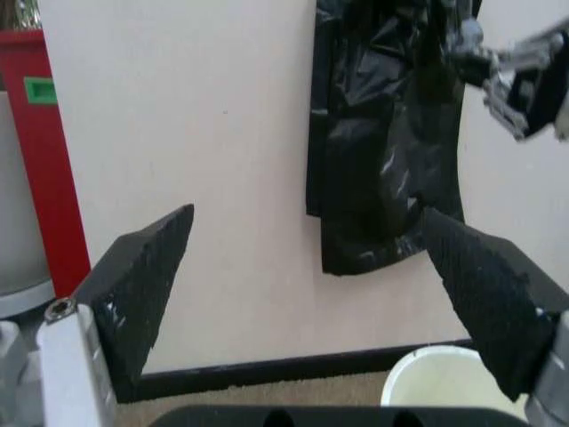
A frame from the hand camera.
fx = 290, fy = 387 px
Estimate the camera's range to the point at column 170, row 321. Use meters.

~0.628 meters.

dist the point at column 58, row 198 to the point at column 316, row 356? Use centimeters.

~66.8 centimeters.

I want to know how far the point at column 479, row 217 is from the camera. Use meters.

~0.660 meters.

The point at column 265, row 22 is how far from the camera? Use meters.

~0.482 meters.

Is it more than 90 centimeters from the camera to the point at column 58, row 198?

No.

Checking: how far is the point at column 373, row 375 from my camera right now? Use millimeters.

~741 millimeters.

